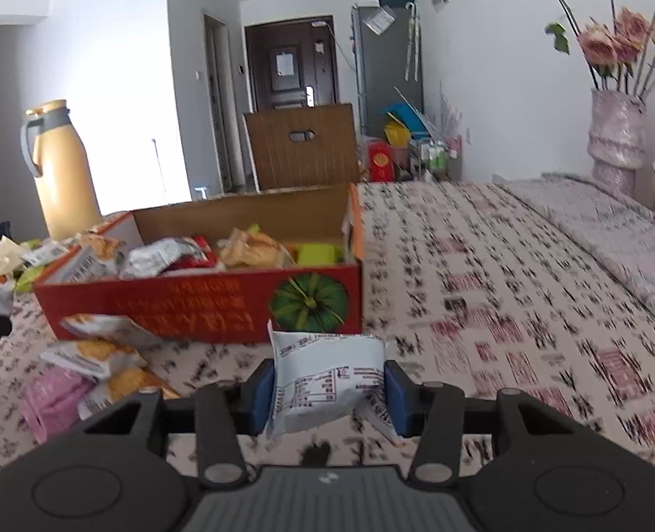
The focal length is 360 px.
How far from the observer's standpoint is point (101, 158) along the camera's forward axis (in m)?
2.63

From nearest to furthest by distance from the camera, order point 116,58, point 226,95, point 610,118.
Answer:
point 610,118
point 116,58
point 226,95

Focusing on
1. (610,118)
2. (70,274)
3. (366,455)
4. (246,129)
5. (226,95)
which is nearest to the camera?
(366,455)

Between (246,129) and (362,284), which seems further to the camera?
(246,129)

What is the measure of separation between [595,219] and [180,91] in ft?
9.71

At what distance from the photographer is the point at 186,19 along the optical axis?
2.46 meters

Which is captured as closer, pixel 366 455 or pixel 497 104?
pixel 366 455

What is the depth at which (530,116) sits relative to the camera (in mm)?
1074

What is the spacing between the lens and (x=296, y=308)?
0.864 ft

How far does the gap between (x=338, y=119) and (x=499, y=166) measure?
2.478 ft

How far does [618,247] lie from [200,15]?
378.3cm

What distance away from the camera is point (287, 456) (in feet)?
0.61

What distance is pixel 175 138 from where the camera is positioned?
8.461 feet

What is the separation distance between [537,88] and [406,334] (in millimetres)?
1184

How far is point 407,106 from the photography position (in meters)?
2.51

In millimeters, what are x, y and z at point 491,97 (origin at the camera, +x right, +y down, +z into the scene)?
(755, -792, 1405)

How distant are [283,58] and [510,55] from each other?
389.5 centimetres

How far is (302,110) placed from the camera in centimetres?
122.3

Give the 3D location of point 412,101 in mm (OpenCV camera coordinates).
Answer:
(734, -1436, 2824)

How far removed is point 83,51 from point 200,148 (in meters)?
1.55

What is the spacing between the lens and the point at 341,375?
0.405 feet

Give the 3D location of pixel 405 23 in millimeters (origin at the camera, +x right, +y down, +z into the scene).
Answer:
(656, -2088, 2499)

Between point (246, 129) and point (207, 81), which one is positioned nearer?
point (246, 129)
